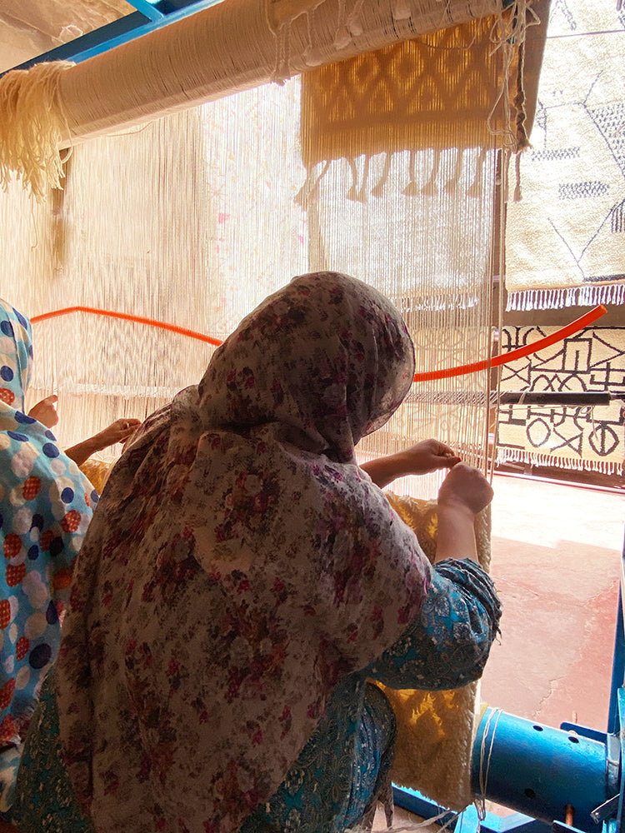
Give me the depth of the orange cord located at [431, 375]. Give it in metres. Reply in plain English. Answer: Looks like 1.43 m.
